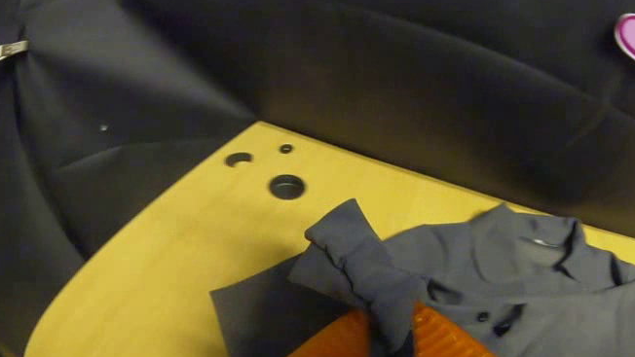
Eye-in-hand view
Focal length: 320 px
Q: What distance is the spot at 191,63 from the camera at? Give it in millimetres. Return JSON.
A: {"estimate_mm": 457}
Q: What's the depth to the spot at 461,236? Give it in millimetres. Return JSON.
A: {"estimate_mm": 373}
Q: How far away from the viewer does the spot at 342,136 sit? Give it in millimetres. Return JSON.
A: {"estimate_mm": 470}
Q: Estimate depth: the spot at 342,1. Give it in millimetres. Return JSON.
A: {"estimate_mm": 283}
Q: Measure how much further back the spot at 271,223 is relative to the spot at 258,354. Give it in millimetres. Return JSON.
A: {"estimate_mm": 151}
